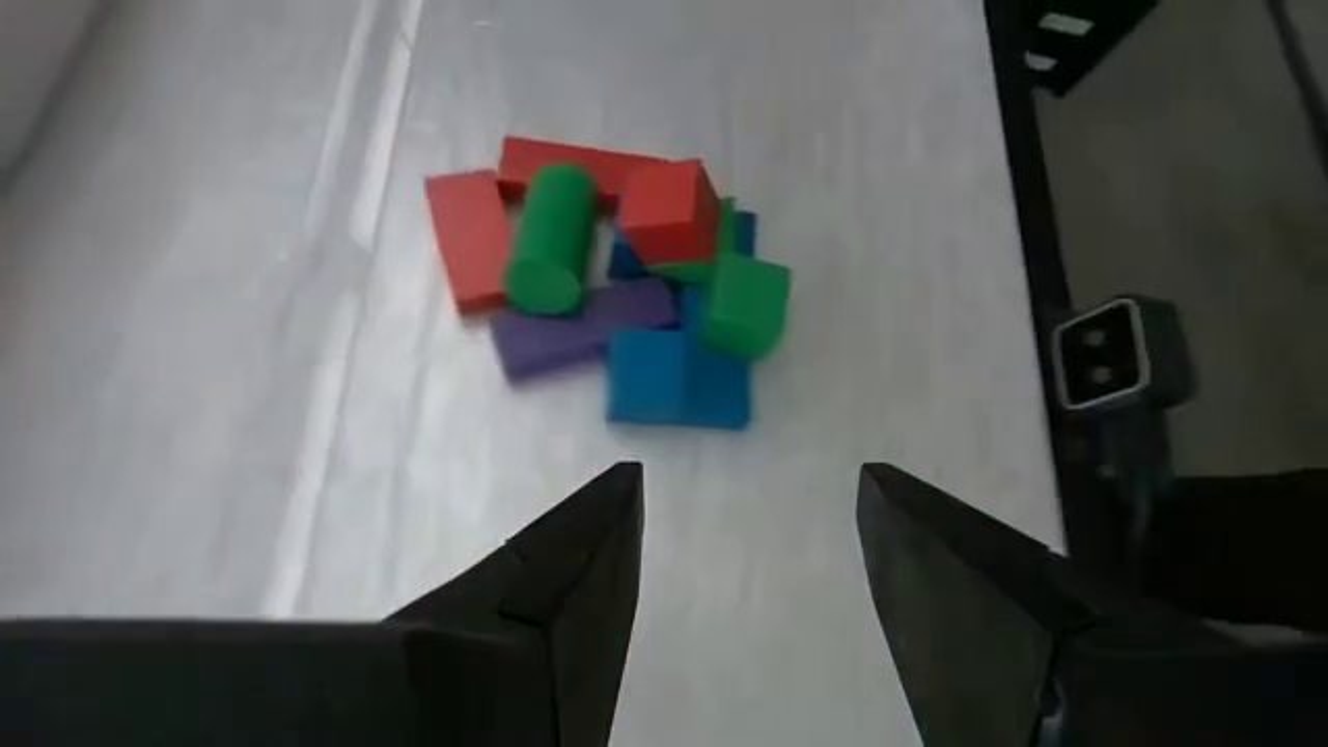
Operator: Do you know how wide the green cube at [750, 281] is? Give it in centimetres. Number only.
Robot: 3.1
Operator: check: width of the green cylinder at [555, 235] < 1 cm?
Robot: nope
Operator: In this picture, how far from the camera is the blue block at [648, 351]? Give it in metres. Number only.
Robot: 0.261
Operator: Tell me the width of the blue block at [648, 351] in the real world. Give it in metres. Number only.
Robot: 0.029
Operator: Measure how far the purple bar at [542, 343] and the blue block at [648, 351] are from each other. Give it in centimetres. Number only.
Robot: 4.3
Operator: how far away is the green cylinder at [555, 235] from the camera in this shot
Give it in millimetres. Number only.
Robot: 259
